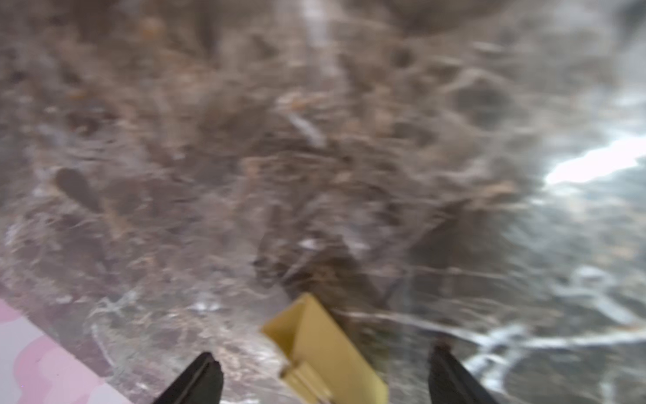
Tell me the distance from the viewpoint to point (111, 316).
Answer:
Close to 5 inches.
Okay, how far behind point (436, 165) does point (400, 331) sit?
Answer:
1 inch.
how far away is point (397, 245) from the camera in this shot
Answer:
It's about 3 inches away.
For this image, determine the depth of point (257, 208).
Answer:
That's 3 inches.
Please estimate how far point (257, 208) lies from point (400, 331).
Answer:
Around 2 inches, point to point.
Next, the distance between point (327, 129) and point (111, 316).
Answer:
Straight line: 6 inches.
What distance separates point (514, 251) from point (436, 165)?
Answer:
It's about 1 inch.
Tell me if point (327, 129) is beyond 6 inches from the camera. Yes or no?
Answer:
no
